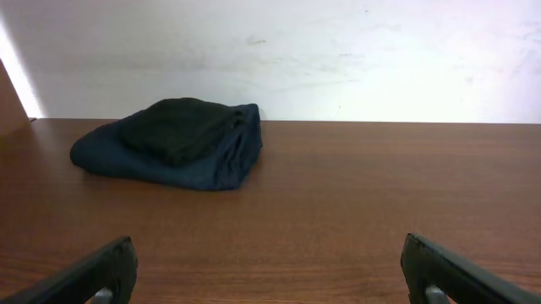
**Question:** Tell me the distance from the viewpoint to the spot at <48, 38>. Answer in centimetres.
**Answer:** 56.1 cm

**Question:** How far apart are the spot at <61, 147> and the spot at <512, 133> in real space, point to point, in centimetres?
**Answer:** 91.2 cm

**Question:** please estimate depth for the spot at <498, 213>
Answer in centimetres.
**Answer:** 36.1 cm

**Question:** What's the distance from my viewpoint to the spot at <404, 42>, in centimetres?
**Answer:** 54.1 cm

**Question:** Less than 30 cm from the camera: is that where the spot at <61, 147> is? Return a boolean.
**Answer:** false

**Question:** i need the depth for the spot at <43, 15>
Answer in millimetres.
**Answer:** 541 mm

